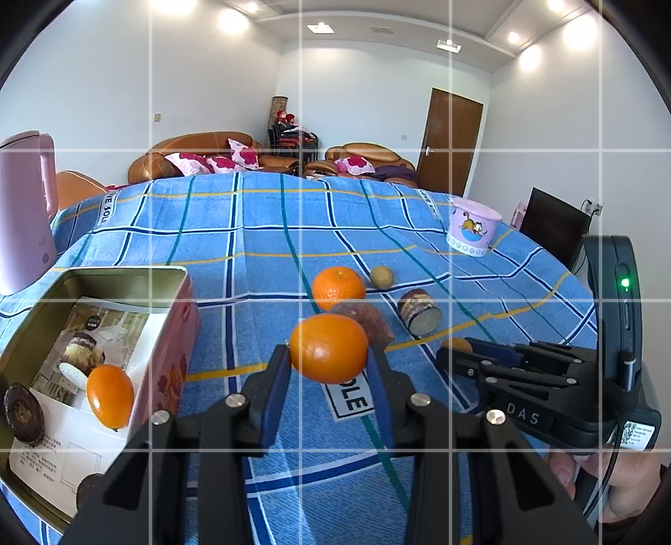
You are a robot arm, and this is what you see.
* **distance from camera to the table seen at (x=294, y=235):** 35 cm
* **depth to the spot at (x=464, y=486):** 10 cm
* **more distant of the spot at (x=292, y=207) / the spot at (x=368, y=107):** The spot at (x=368, y=107)
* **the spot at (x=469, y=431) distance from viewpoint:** 6 cm
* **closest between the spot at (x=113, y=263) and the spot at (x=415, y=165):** The spot at (x=113, y=263)
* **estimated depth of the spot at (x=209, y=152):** 229 cm
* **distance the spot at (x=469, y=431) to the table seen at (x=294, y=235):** 32 cm
